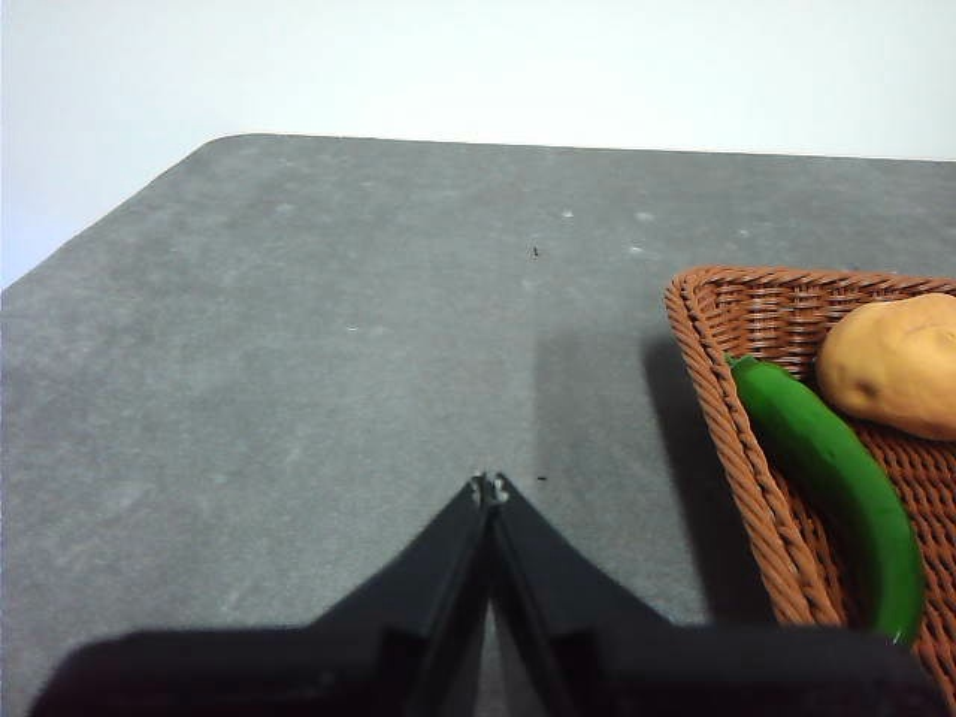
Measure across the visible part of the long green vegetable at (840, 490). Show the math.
Real size: about 3.1 cm
Endpoints: (811, 506), (883, 468)
Size in pixels = sqrt((883 - 811)^2 + (506 - 468)^2) = 81 px
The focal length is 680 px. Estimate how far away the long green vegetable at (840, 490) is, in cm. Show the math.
Depth = focal length * real size / size in pixels = 680 * 3.1 / 81 = 26.0 cm
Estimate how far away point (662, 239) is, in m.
0.540
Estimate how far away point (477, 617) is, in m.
0.111
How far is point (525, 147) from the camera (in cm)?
74.2
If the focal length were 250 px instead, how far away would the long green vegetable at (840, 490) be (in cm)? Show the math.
Depth = focal length * real size / size in pixels = 250 * 3.1 / 81 = 9.6 cm
